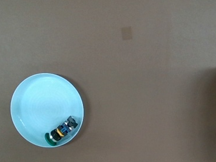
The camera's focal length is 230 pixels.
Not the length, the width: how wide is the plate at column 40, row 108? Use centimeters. 18.5 cm
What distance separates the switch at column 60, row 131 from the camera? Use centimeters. 53.7 cm
